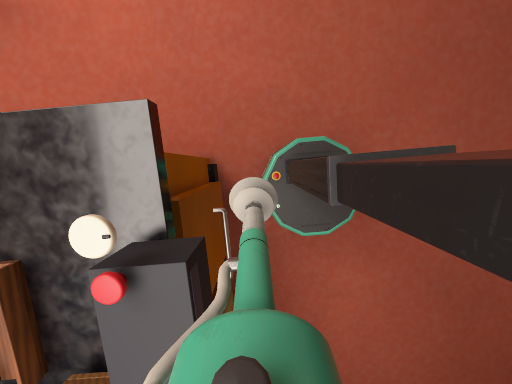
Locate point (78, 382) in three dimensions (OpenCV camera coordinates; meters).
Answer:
(-0.374, 0.401, 0.436)

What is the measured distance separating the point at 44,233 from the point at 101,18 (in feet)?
4.821

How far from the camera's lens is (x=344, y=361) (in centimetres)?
154.2

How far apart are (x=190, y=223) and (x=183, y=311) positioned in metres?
0.366

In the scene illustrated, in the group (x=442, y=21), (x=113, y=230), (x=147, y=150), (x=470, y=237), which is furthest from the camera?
(x=442, y=21)

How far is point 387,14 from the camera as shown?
1234 millimetres

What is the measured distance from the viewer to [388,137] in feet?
4.354

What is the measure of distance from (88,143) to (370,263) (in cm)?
164.0

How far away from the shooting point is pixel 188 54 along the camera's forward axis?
127.0 cm

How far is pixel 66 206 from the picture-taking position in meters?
0.438

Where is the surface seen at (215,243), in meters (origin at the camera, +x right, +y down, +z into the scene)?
(-0.196, 0.250, 1.003)

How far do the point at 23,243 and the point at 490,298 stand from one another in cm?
248.2

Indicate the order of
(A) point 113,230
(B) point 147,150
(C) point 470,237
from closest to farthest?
(C) point 470,237 < (A) point 113,230 < (B) point 147,150

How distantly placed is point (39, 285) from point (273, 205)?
60.7 centimetres

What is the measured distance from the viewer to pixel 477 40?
4.097ft

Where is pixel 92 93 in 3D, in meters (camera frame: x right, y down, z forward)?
(-1.032, -0.621, 1.304)

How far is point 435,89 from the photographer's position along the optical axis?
1.287 metres

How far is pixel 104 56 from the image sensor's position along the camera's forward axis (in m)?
1.275

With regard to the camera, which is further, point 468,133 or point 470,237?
point 468,133

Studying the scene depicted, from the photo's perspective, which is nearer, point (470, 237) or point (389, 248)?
point (470, 237)

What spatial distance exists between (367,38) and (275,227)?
1301 millimetres

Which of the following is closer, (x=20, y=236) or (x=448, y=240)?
(x=448, y=240)

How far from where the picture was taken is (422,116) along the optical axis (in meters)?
1.309
